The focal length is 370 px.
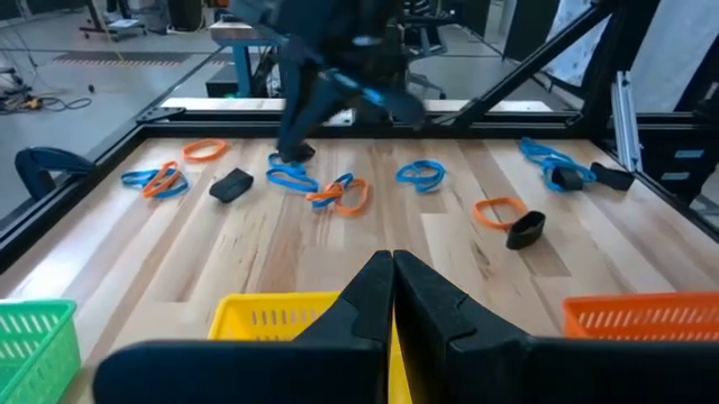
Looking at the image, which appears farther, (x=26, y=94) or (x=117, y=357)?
(x=26, y=94)

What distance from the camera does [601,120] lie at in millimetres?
575

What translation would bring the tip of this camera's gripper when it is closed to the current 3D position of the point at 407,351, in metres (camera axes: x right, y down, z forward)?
(0.001, 0.016, -0.024)

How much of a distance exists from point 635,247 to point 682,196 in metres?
0.390

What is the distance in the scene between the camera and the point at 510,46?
11.844ft

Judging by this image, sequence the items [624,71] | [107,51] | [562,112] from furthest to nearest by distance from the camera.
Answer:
[107,51], [562,112], [624,71]

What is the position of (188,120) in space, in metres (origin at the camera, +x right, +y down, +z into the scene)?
(-0.295, -0.144, 0.615)

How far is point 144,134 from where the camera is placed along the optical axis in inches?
22.55

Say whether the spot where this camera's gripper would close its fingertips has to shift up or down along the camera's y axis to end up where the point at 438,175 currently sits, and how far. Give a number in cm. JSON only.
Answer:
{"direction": "up", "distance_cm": 5.8}

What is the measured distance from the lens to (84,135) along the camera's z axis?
2.639 meters

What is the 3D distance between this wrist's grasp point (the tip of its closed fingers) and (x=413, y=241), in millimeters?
281

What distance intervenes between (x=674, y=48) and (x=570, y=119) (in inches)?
88.90

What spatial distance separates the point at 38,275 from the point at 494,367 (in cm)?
43.5

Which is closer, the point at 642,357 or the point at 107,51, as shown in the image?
the point at 642,357

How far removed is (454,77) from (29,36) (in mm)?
5069

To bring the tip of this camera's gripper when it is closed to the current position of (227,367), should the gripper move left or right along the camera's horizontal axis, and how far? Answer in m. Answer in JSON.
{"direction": "left", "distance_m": 0.023}

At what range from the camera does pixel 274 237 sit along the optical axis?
389mm

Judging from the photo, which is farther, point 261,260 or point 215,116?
point 215,116

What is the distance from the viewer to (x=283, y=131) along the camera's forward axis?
0.315m

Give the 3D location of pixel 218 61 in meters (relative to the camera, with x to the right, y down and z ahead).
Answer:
(-1.608, -1.615, 4.052)

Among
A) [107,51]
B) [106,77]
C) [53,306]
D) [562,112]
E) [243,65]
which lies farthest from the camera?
[107,51]

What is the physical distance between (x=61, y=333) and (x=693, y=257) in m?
0.552

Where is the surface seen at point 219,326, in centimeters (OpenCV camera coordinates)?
(-9.1, 7.7, 23.2)

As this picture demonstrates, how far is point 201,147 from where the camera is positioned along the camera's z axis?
1.817 ft

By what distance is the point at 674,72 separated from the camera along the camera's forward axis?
6.922 feet

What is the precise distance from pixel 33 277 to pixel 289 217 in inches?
9.55

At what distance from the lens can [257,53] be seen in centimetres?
166.5
